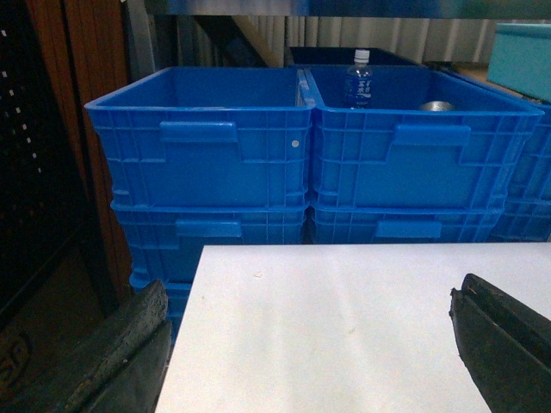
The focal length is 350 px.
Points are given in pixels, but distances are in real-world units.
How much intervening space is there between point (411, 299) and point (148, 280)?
1.421 feet

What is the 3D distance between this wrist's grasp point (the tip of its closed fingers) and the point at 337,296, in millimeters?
374

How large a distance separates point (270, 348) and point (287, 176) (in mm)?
245

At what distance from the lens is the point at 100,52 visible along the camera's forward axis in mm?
792

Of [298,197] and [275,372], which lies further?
[298,197]

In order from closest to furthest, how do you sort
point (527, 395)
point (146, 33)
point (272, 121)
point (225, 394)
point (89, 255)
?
point (527, 395) → point (225, 394) → point (272, 121) → point (146, 33) → point (89, 255)

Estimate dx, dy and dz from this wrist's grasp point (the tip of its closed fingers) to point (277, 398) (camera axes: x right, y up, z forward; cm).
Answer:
(-1.4, -15.6, 23.4)

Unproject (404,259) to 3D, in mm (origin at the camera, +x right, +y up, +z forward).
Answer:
(183, -69, 525)

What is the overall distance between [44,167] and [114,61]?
0.304m

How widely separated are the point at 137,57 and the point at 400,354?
2.500 feet

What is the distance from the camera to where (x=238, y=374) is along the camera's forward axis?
0.356 metres

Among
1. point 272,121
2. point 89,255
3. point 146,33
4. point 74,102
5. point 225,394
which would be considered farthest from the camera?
point 89,255

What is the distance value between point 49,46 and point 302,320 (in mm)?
852

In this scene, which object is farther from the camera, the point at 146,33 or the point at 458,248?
the point at 146,33

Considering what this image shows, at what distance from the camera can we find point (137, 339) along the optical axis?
0.084 metres

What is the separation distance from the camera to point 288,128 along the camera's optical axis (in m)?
0.476

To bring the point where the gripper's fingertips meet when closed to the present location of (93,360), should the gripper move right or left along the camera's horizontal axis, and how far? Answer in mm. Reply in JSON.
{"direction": "left", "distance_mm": 48}

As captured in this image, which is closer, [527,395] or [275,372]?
[527,395]

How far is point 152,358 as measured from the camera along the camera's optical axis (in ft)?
0.298

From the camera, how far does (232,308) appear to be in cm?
43.8

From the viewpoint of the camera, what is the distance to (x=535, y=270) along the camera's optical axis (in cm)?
50.5

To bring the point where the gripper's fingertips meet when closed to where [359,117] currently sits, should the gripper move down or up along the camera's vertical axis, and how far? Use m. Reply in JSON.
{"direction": "up", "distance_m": 0.155}

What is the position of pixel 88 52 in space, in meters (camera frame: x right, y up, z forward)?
(-0.446, 0.371, 0.791)

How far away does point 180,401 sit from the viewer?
1.085 feet

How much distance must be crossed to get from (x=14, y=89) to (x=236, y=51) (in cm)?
73.1

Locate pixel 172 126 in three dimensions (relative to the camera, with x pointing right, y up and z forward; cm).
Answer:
(-14.5, 11.6, 45.5)

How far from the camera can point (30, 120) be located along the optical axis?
77.4 centimetres
